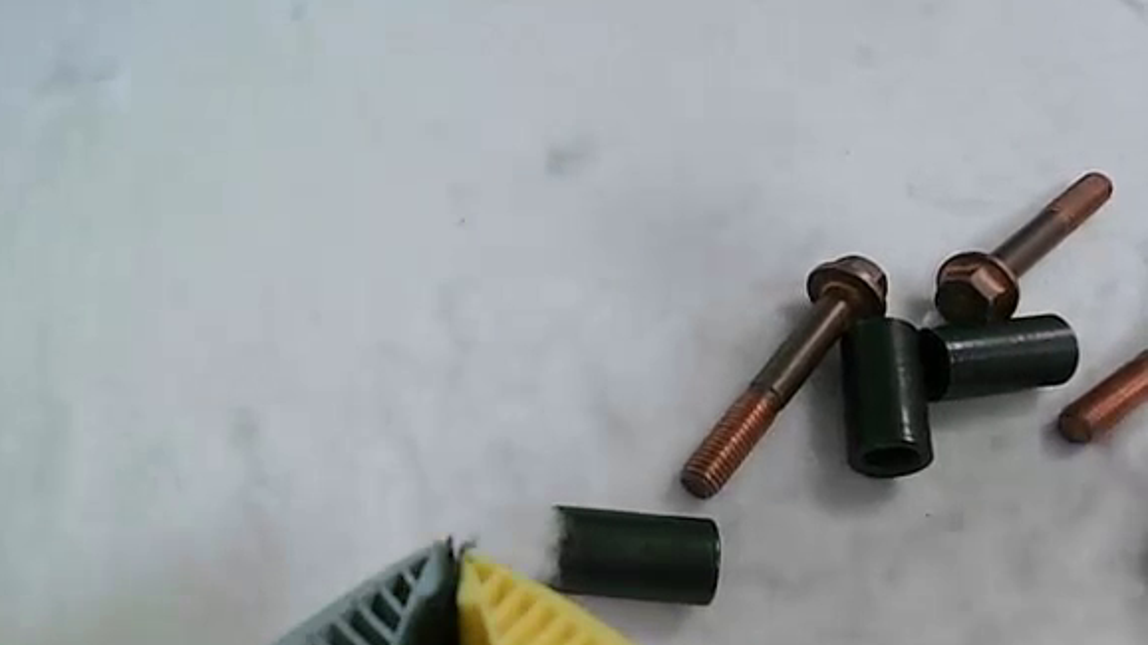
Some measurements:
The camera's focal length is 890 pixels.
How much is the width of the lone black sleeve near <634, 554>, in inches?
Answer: 0.7 in
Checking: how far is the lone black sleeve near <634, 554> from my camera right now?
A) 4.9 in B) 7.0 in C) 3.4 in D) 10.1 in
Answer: B) 7.0 in
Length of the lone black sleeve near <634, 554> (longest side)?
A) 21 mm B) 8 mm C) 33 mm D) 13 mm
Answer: C) 33 mm
